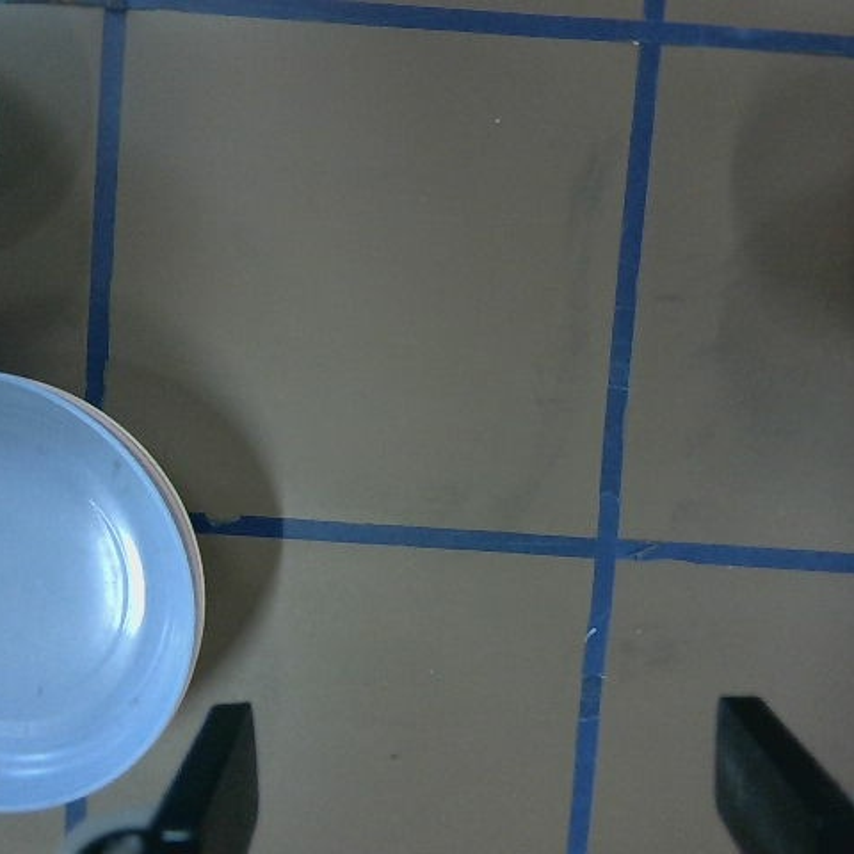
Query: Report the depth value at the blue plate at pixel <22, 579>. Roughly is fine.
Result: 39 cm
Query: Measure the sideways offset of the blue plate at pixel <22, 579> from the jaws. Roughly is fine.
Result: Left: 20 cm
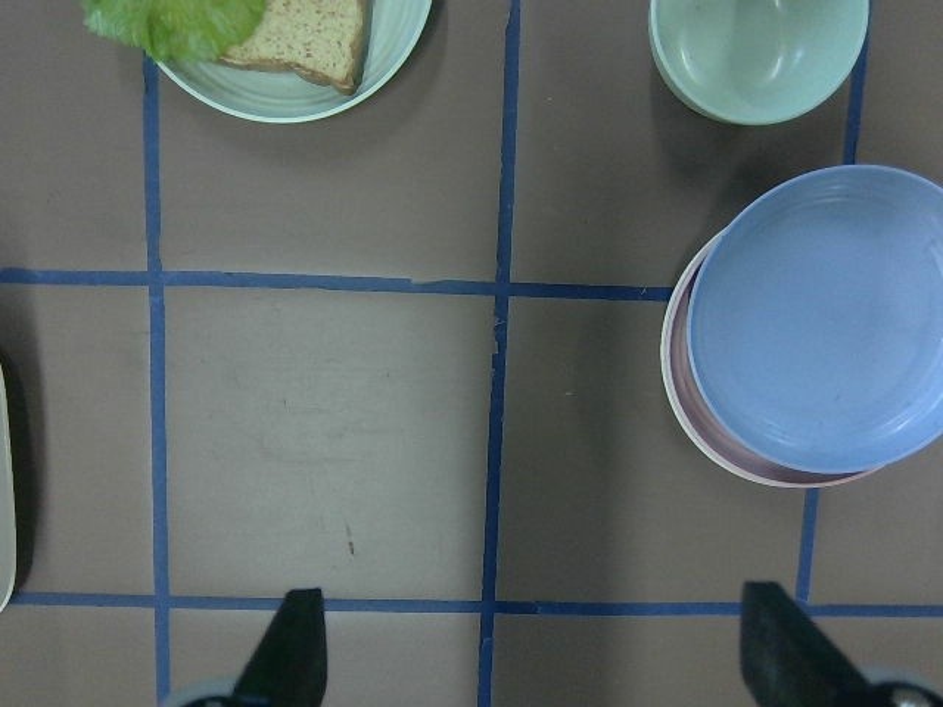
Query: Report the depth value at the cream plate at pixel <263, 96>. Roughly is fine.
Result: 45 cm
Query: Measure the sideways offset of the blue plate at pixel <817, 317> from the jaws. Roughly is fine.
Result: Right: 23 cm
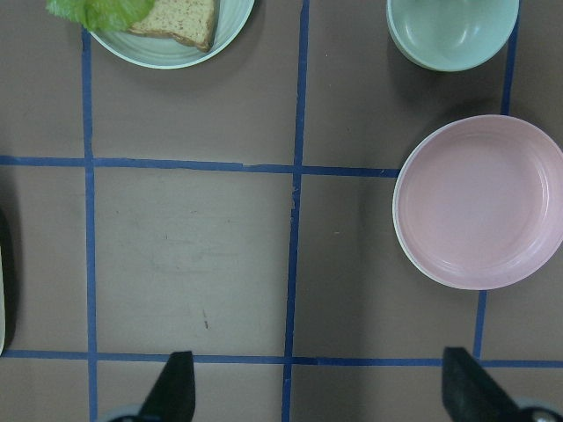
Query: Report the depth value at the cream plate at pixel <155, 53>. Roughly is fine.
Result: 45 cm
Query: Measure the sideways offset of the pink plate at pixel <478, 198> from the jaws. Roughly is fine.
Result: Right: 22 cm
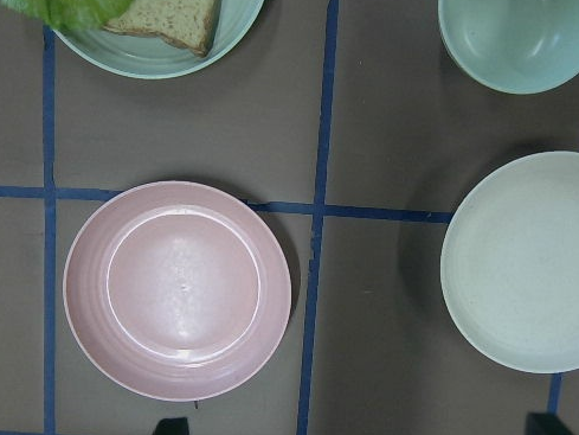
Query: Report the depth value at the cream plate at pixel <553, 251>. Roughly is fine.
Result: 51 cm
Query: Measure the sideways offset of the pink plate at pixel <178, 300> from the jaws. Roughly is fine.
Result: Left: 14 cm
